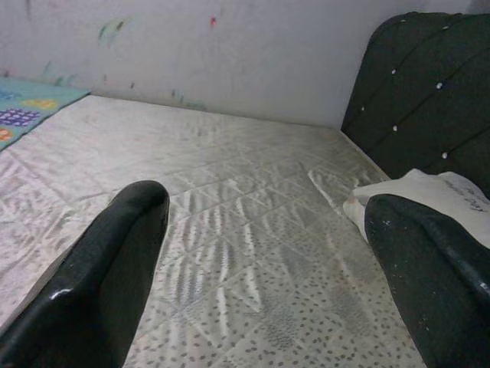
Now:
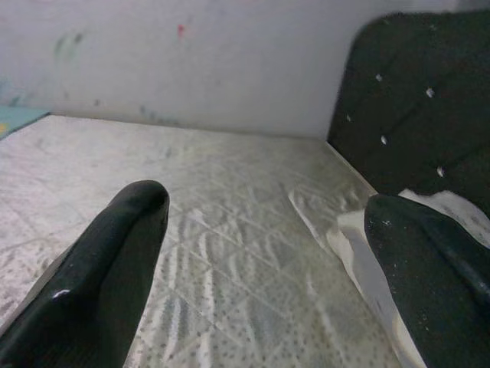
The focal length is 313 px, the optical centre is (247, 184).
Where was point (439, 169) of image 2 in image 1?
[443, 152]
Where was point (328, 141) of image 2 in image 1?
[342, 130]
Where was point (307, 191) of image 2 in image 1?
[324, 171]
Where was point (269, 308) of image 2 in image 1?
[297, 254]
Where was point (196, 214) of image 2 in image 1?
[230, 182]
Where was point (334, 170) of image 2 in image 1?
[348, 155]
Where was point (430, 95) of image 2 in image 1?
[440, 88]
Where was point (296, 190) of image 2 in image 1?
[315, 170]
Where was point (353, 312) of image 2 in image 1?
[366, 262]
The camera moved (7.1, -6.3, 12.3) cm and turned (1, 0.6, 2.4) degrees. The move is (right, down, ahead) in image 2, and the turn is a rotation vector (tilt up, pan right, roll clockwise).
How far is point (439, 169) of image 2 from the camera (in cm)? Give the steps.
In image 1: (443, 152)
Lens distortion: small
Without the rotation = (443, 152) rotated by (-1, -0.6, -2.4) degrees = (437, 150)
Parallax in y = 150 - 169 = -19 px
Pixels from centre = 150 - 184 = -34 px
Depth = (focal length · move down - pixels from centre · move ahead) / parallax = (313 · (-6.3) - (-34) · 12.3) / (-19) = (-1971.9 - (-418.2)) / (-19) = -1553.7 / (-19) = 81.8 cm
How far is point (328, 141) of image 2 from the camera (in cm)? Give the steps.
In image 1: (342, 130)
Lens distortion: small
Without the rotation = (342, 130) rotated by (-1, -0.6, -2.4) degrees = (336, 132)
Parallax in y = 132 - 141 = -9 px, too small to triangulate
Depth ≈ 143.9 cm
